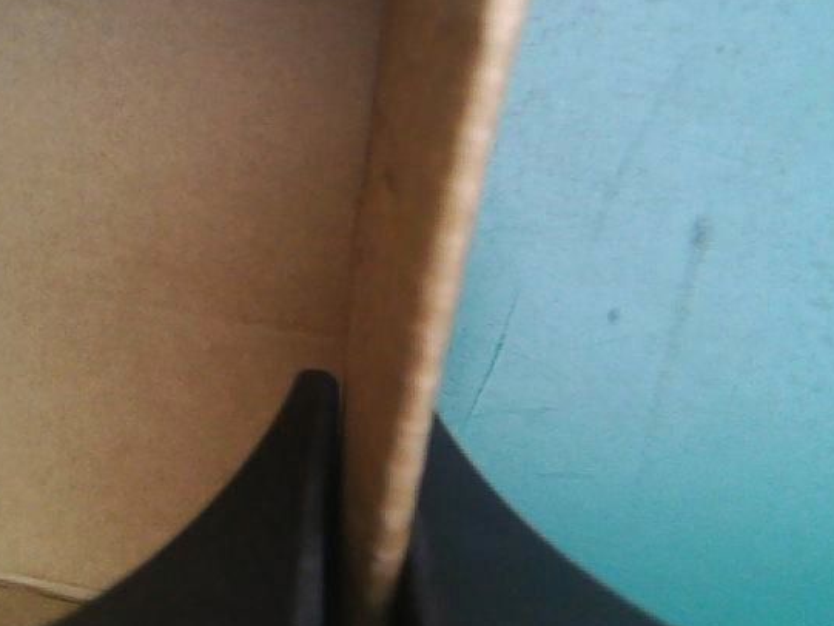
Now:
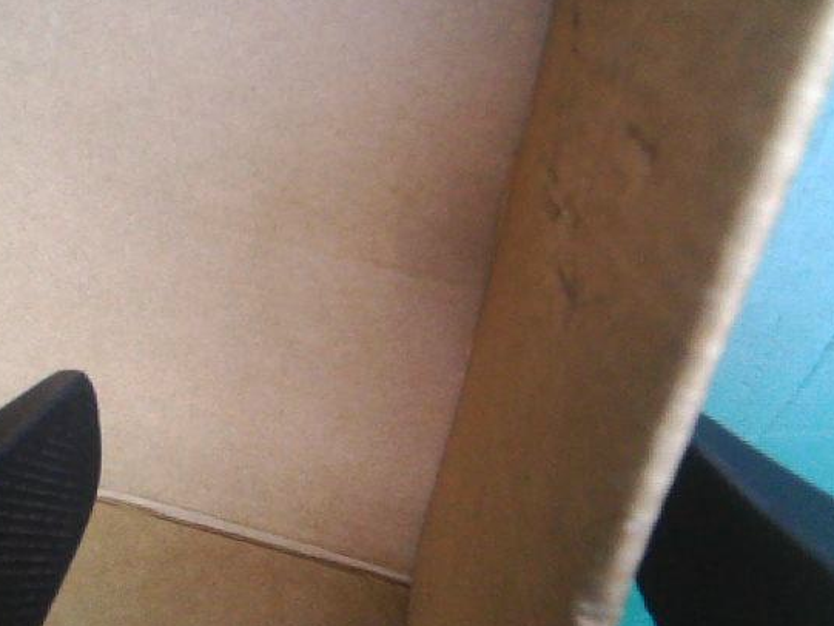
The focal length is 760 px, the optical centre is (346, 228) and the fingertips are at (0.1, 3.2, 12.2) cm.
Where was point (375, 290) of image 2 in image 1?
[245, 347]
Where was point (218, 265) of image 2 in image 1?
[84, 333]
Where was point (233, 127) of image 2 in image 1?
[86, 193]
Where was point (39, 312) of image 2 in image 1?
out of view
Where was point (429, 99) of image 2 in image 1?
[278, 155]
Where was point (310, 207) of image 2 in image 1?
[173, 268]
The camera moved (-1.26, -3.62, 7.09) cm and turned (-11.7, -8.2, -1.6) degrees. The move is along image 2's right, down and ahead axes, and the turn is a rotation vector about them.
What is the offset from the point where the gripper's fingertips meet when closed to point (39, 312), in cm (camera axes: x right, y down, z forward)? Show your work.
Same point in image 1: out of view, so can't triangulate
Depth ≈ 19.4 cm
Right of the camera = (x − centre x) × depth / focal length = (39 − 346) × 19.4 / 760 = -7.8 cm
Down from the camera = (y − centre y) × depth / focal length = (312 − 228) × 19.4 / 760 = 2.1 cm
Offset = (right, down, depth) − fingertips = (-7.8, 2.1, 19.4) − (0.1, 3.2, 12.2) = (-7.9, -1.1, 7.2) cm
Between the fingers? no
